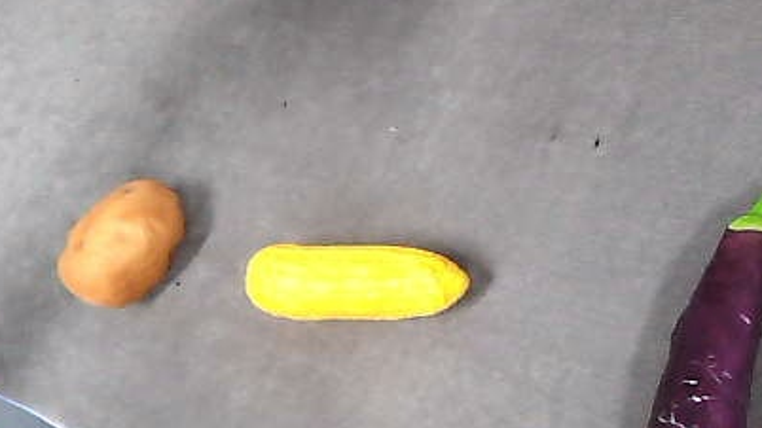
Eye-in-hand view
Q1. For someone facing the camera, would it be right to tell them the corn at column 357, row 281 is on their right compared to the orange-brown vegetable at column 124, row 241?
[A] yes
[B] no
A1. B

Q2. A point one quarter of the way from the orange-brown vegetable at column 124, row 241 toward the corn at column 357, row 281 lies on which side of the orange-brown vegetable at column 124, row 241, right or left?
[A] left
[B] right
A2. B

